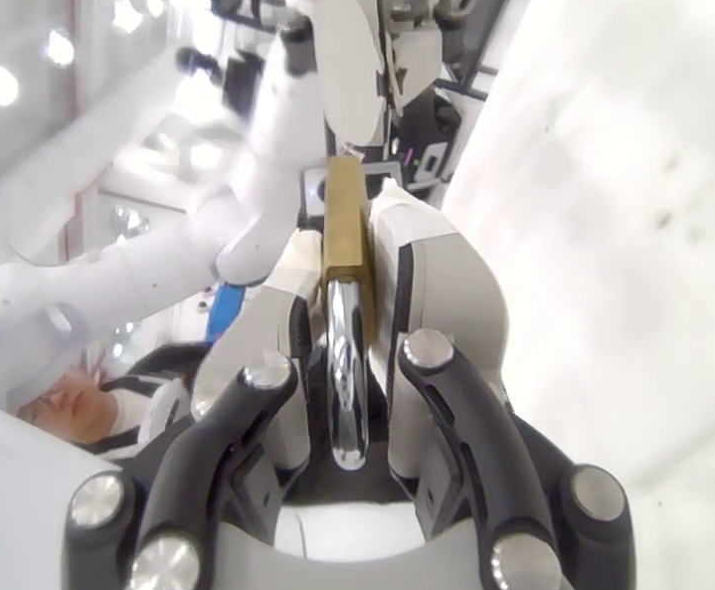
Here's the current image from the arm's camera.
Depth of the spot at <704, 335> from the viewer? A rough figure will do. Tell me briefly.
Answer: About 23 cm.
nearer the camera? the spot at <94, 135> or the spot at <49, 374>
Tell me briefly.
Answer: The spot at <49, 374>, it seems.
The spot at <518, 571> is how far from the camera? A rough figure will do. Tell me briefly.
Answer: 6 cm.
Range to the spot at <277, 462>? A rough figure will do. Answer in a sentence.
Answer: It's about 8 cm away.
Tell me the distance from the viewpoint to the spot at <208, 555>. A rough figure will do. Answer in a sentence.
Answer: It's about 6 cm away.
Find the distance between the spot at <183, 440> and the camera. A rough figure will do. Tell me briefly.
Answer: 7 cm from the camera.
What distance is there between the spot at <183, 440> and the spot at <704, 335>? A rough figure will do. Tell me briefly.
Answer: ~25 cm
